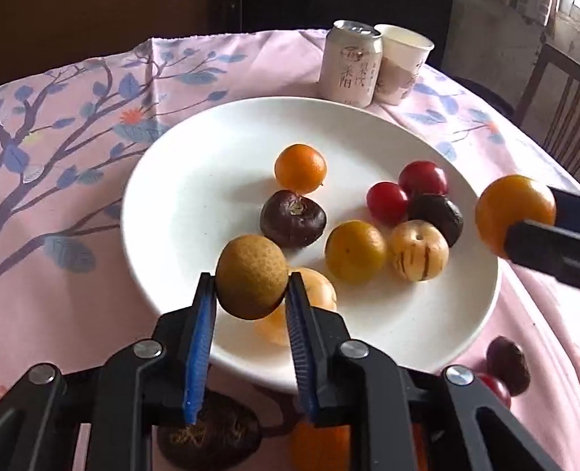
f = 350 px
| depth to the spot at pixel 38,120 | 11 in |
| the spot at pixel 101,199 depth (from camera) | 9 in |
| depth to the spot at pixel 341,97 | 14 in |
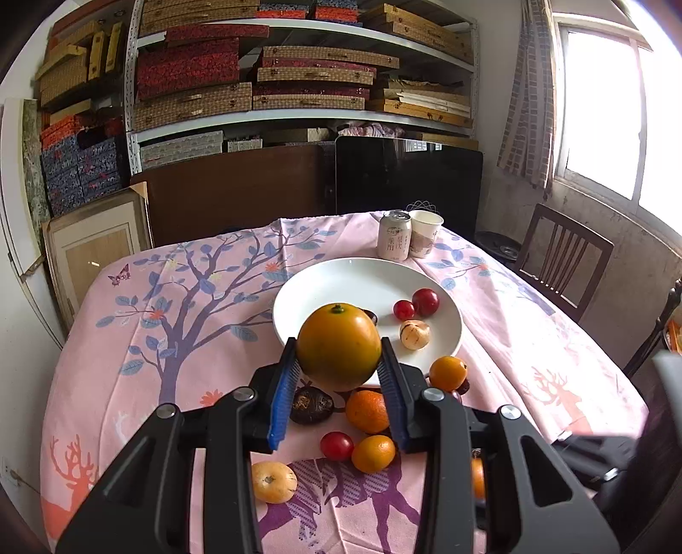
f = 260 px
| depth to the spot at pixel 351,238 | 23 in |
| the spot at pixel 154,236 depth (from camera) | 37 in |
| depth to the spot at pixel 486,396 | 10 in |
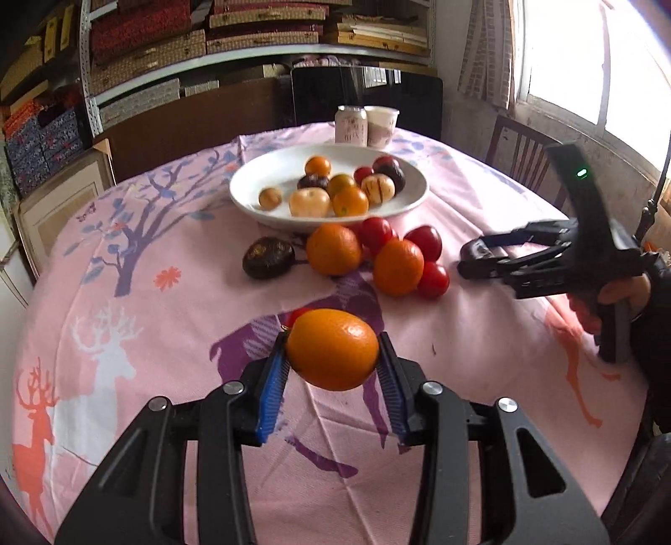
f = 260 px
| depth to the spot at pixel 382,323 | 8 in |
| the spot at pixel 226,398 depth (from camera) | 3 in |
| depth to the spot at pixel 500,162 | 44 in |
